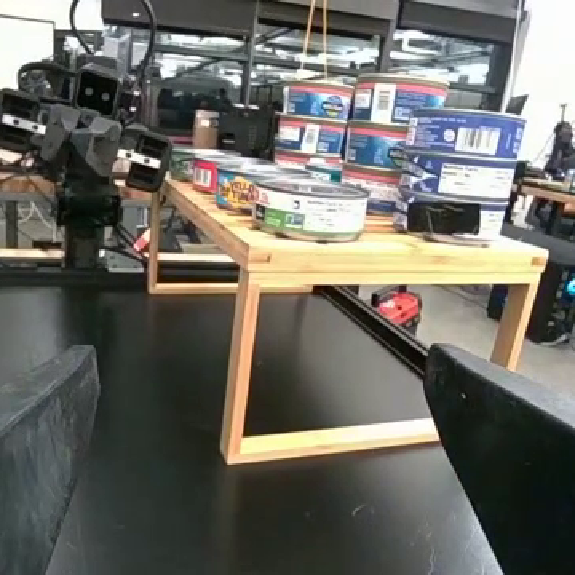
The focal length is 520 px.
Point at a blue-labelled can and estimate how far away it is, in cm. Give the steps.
Pixel: (392, 95)
Endpoints: (353, 98), (444, 98)
Apparent size = 444 − 353 = 91 px
True size ≈ 8.3 cm
Depth = focal length × true size ÷ apparent size = 520 × 8.3 ÷ 91 = 47.4 cm
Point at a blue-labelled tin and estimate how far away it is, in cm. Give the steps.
Pixel: (448, 130)
Endpoints: (410, 126), (521, 137)
Apparent size = √((521 − 410)² + (137 − 126)²) = 112 px
True size ≈ 7.9 cm
Depth = focal length × true size ÷ apparent size = 520 × 7.9 ÷ 112 = 36.7 cm
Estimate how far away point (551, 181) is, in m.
3.498
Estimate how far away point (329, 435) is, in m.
0.423
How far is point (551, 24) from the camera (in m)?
4.384
